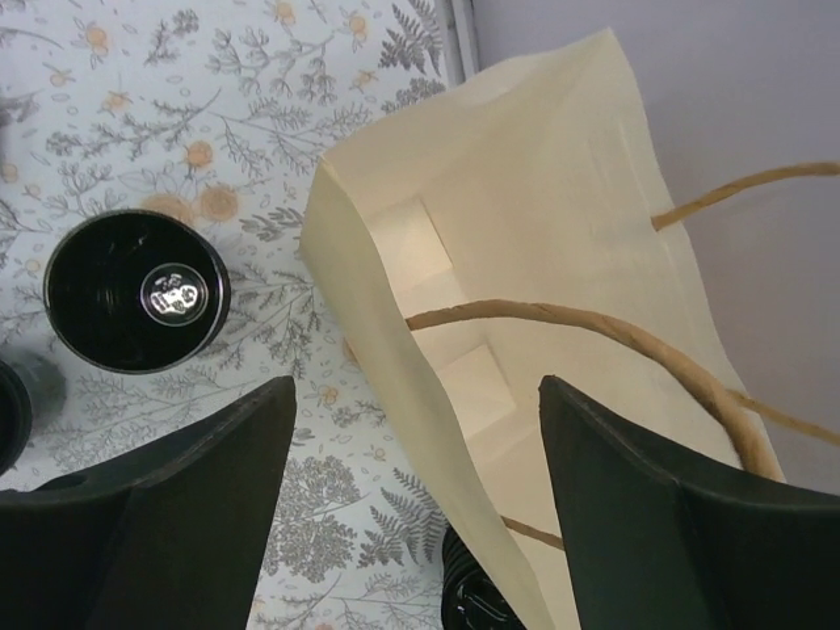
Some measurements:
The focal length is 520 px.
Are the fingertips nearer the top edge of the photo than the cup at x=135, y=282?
No.
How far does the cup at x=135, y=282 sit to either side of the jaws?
Left by 7.7 inches.
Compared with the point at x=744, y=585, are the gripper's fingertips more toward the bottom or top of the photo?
Top.
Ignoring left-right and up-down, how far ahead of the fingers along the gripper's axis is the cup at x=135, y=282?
About 6.5 inches.
